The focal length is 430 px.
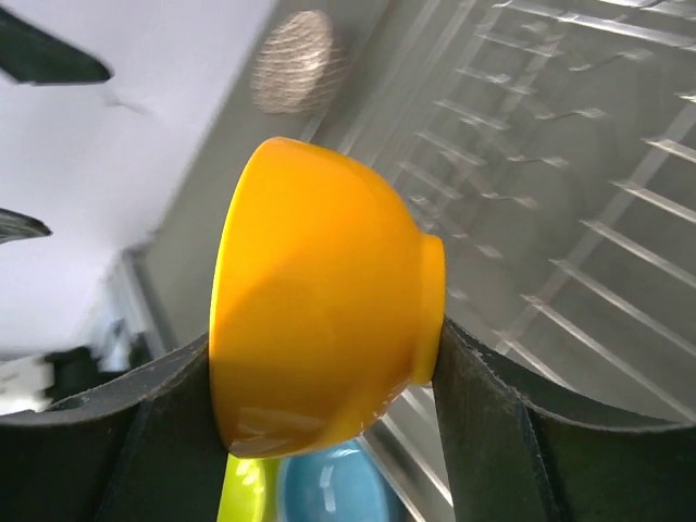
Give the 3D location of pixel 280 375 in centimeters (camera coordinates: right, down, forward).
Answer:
(-1.7, 2.7, 10.4)

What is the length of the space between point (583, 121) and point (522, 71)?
0.069 meters

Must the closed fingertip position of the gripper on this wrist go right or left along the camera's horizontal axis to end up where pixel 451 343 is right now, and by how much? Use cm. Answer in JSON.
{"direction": "right", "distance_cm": 3.2}

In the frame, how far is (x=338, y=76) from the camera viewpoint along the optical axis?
491mm

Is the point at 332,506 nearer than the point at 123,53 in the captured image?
Yes

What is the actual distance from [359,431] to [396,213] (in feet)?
0.210

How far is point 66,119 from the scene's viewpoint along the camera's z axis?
63.7 cm

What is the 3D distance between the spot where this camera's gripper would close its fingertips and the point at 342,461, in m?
0.282

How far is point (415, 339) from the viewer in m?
0.121

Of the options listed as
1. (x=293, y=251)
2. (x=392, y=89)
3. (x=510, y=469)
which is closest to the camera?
(x=510, y=469)

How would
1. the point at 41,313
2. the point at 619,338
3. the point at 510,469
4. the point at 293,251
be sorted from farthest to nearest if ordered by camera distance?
the point at 41,313 > the point at 619,338 > the point at 293,251 > the point at 510,469

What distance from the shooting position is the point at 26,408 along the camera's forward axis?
481 mm

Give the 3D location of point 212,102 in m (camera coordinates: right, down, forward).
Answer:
(-0.235, -0.282, 0.737)

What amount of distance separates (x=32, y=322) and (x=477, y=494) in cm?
95.3

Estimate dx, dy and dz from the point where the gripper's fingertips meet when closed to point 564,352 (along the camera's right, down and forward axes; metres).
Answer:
(0.151, 0.040, 0.139)

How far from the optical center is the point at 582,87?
1.011 feet

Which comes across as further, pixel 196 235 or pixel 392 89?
pixel 196 235

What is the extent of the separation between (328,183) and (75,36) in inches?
26.11

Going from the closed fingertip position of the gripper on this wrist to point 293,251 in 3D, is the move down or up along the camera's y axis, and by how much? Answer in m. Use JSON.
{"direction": "up", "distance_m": 0.023}

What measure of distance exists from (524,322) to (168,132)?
663 millimetres

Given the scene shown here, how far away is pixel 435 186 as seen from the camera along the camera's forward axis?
37.9 centimetres

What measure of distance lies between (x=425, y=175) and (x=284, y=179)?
0.292m

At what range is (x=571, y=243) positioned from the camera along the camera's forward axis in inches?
11.69

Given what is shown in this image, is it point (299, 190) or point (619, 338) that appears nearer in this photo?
point (299, 190)

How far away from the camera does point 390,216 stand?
0.405ft

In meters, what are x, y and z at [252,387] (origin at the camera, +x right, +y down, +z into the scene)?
(-0.023, 0.030, 0.103)

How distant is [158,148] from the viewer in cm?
73.7
